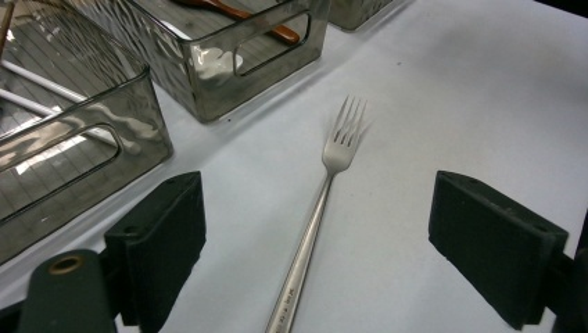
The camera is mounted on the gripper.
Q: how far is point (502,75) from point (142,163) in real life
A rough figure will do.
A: roughly 365 millimeters
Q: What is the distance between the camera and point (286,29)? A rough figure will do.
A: roughly 315 millimeters
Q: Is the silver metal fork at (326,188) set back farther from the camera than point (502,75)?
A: no
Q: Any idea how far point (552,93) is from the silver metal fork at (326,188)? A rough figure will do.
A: roughly 281 millimeters
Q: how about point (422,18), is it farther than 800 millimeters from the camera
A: no
